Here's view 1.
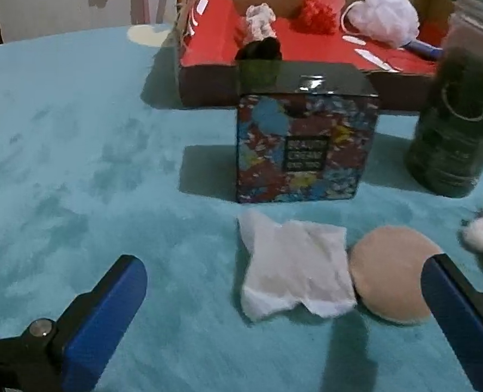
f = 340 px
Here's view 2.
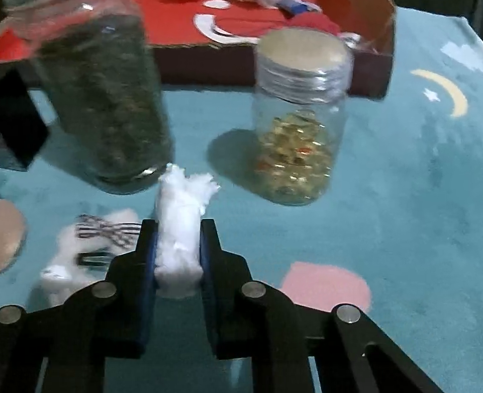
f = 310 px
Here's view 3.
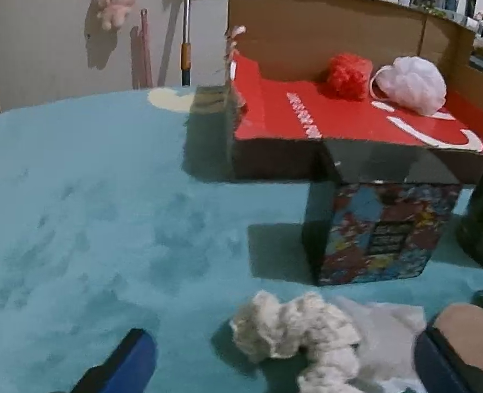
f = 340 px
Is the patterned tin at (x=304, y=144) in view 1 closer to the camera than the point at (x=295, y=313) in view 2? no
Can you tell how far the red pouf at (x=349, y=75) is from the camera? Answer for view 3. about 373 mm
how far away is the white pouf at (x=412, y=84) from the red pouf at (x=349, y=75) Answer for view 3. about 86 mm
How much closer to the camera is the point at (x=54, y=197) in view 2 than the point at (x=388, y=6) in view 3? 219 mm
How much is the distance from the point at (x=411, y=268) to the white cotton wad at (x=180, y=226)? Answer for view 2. about 112 mm
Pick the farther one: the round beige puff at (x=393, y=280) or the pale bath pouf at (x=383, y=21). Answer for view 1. the pale bath pouf
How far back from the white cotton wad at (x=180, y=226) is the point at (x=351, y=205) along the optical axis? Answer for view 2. about 49 mm
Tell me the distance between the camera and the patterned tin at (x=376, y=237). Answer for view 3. about 149 mm
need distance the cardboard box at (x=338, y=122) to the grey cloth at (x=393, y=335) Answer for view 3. about 251 mm
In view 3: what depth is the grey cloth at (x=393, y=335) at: about 128 mm
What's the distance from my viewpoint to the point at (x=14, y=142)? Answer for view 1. about 215 mm
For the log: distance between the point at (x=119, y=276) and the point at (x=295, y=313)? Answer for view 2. about 50 mm
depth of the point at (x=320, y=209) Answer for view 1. about 176 mm
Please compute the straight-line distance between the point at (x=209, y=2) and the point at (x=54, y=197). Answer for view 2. about 296 mm
